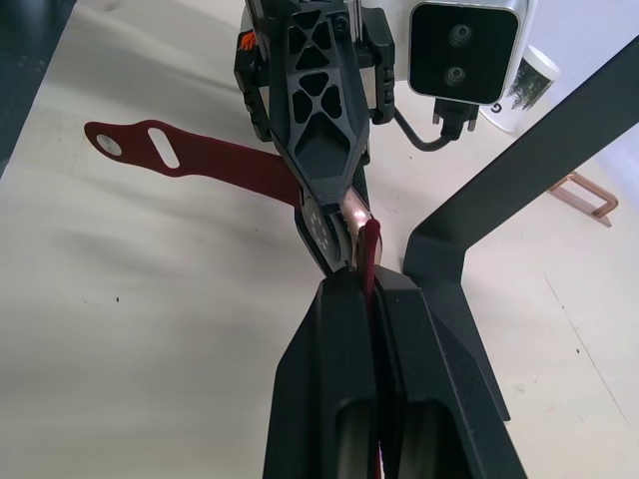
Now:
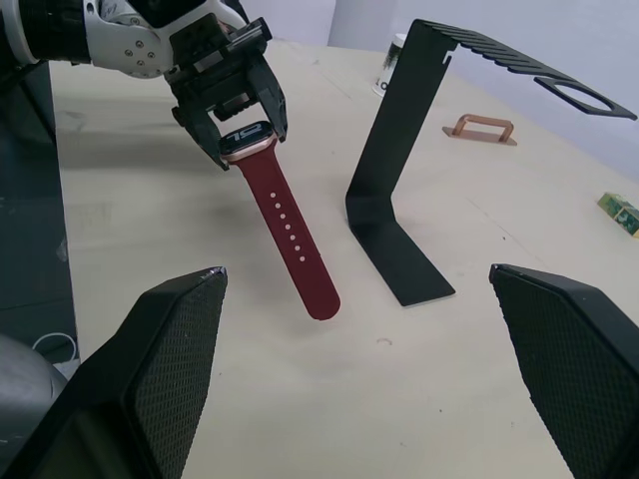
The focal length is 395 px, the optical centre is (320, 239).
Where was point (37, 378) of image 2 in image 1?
out of view
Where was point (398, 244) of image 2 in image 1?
[455, 320]
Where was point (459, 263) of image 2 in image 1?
[522, 374]
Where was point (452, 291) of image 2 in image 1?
[507, 417]
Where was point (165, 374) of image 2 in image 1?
on the gripper
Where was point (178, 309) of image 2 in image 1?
on the gripper
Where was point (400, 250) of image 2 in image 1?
[455, 330]
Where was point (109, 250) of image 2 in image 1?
[63, 196]
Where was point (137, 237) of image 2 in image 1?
[114, 188]
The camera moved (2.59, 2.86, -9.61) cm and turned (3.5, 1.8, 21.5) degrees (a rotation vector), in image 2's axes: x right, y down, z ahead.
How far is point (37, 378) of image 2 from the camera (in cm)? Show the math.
In image 1: out of view, so can't triangulate
Depth ≈ 38.4 cm
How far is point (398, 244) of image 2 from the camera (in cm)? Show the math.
In image 1: (455, 320)
Lens distortion: small
Corrected for the turn = (455, 320) rotated by (-3.5, -1.8, -21.5) degrees = (468, 291)
Shift in x = 468 - 398 = 70 px
Pixels from centre = 468 - 320 = 148 px
Depth = (focal length × move right - pixels from centre × move ahead) / shift = (395 × 2.59 - 148 × (-9.61)) / 70 = (1023.05 - (-1422.28)) / 70 = 2445.33 / 70 = 34.9 cm
